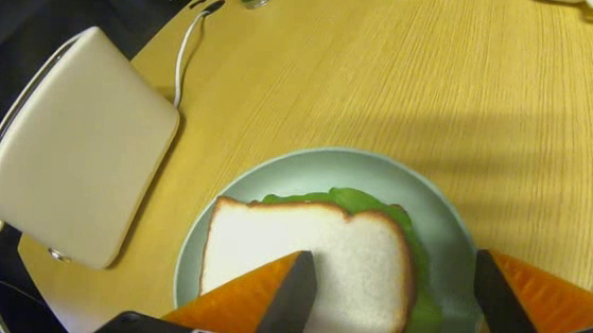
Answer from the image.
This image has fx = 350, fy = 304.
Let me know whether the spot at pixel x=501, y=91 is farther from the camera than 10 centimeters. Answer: yes
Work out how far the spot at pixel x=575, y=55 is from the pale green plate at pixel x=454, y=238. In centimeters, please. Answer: 20.7 centimeters
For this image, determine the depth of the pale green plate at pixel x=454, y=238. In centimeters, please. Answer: 16.0 centimeters
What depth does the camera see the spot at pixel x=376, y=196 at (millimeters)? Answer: 197 millimeters
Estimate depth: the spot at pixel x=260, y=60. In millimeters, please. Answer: 379 millimeters
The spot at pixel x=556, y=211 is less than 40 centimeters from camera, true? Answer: yes
